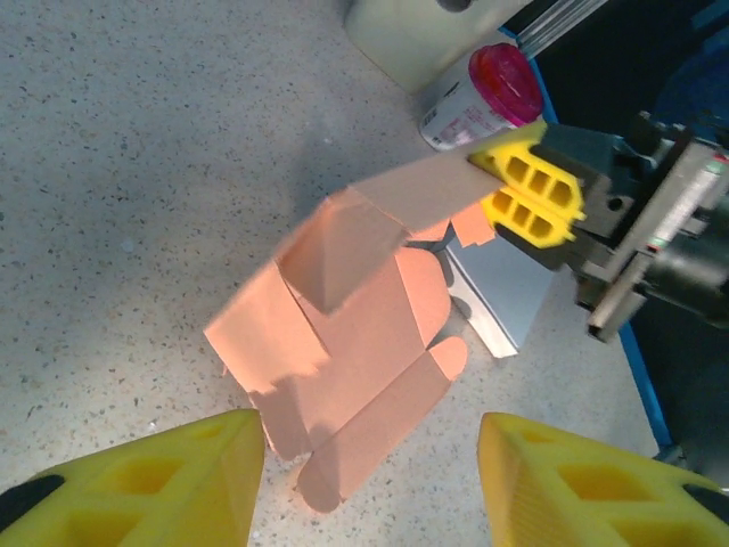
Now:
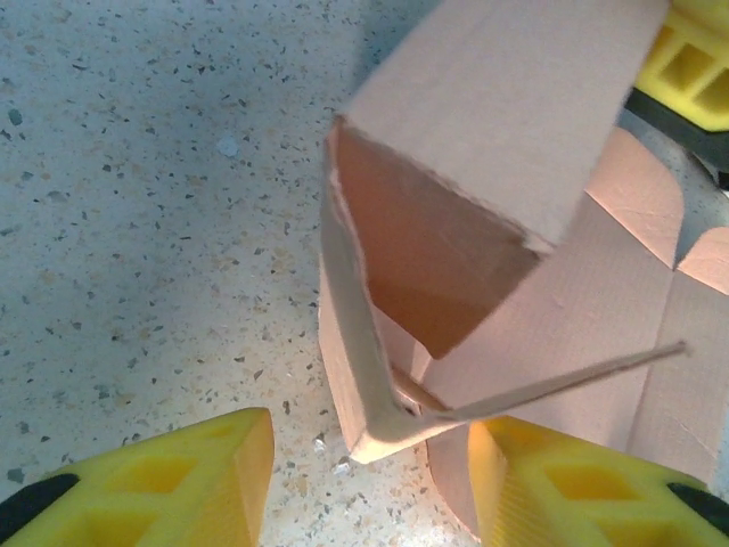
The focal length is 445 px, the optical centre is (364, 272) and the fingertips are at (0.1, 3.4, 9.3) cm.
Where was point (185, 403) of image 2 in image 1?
[72, 391]
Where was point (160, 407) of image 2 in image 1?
[57, 392]
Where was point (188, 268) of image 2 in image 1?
[90, 314]
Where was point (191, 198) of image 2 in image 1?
[99, 274]
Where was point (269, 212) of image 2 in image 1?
[146, 287]
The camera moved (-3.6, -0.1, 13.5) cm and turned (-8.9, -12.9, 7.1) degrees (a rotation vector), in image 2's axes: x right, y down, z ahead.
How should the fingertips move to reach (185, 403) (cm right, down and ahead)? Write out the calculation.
In image 1: (72, 391)
Lens distortion: small
Corrected for the turn = (72, 391) rotated by (8.9, 12.9, -7.1) degrees = (215, 335)
Parallax in y = 335 - 403 = -68 px
Pixels from centre = 335 - 272 = 63 px
Depth = (focal length × move down - pixels from centre × move ahead) / parallax = (445 × (-0.1) - 63 × 13.5) / (-68) = (-44.5 - 850.5) / (-68) = -895 / (-68) = 13.2 cm
Right of the camera = (x - centre x) × depth / focal length = (185 - 364) × 13.2 / 445 = -5.3 cm
Down from the camera = (y - centre y) × depth / focal length = (403 - 272) × 13.2 / 445 = 3.9 cm
From the fingertips = (right, down, depth) - fingertips = (-5.3, 3.9, 13.2) - (0.1, 3.4, 9.3) = (-5.4, 0.5, 3.9) cm
Between the fingers? no
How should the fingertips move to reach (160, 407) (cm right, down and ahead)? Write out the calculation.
In image 1: (57, 392)
Lens distortion: small
Corrected for the turn = (57, 392) rotated by (8.9, 12.9, -7.1) degrees = (204, 337)
Parallax in y = 337 - 407 = -70 px
Pixels from centre = 337 - 272 = 65 px
Depth = (focal length × move down - pixels from centre × move ahead) / parallax = (445 × (-0.1) - 65 × 13.5) / (-70) = (-44.5 - 877.5) / (-70) = -922 / (-70) = 13.2 cm
Right of the camera = (x - centre x) × depth / focal length = (160 - 364) × 13.2 / 445 = -6.1 cm
Down from the camera = (y - centre y) × depth / focal length = (407 - 272) × 13.2 / 445 = 4.0 cm
From the fingertips = (right, down, depth) - fingertips = (-6.1, 4.0, 13.2) - (0.1, 3.4, 9.3) = (-6.2, 0.6, 3.9) cm
Between the fingers? no
